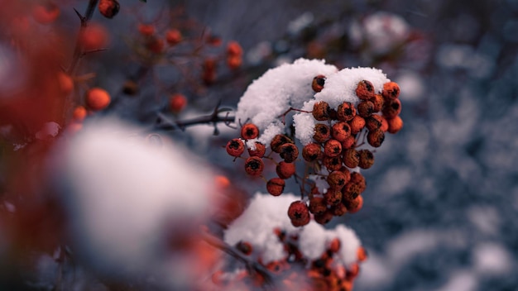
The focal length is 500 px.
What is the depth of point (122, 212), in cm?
22.8
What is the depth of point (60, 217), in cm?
18.9
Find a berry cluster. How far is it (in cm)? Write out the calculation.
Position in the image: (328, 151)
Edge pixels: (268, 191), (399, 100)
Apparent size = √((399 − 268)² + (191 − 100)²) = 160 px
Actual size ≈ 5.1 cm
Depth = focal length × actual size / apparent size = 500 × 5.1 / 160 = 15.9 cm
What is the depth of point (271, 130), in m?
0.167
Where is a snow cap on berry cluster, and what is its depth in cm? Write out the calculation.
Position in the image: (279, 219)
Edge pixels: (234, 221), (360, 245)
Apparent size = √((360 − 234)² + (245 − 221)²) = 128 px
Actual size ≈ 5.4 cm
Depth = focal length × actual size / apparent size = 500 × 5.4 / 128 = 21.1 cm
